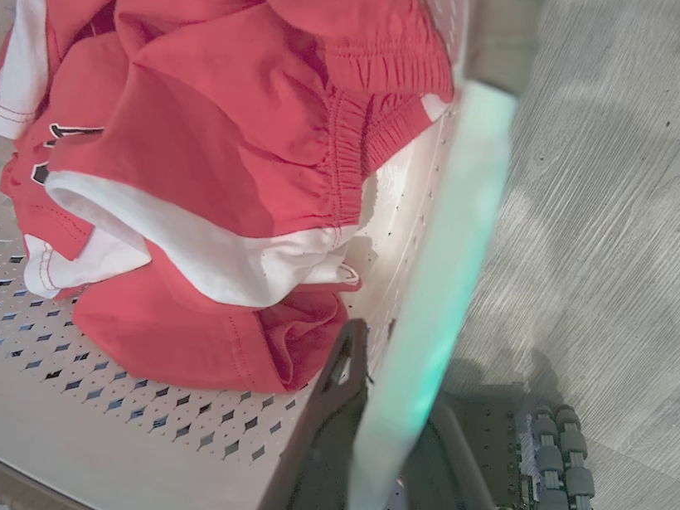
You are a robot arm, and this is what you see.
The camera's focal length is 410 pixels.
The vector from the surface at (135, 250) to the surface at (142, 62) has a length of 76 mm.
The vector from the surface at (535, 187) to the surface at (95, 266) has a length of 329 mm.
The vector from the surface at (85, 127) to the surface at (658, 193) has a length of 400 mm.
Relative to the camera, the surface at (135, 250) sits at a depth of 179 mm.
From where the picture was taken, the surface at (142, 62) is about 167 mm away.
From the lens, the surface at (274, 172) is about 168 mm away.
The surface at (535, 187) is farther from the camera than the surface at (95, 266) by 160 mm.
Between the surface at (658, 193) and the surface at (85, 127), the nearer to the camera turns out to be the surface at (85, 127).
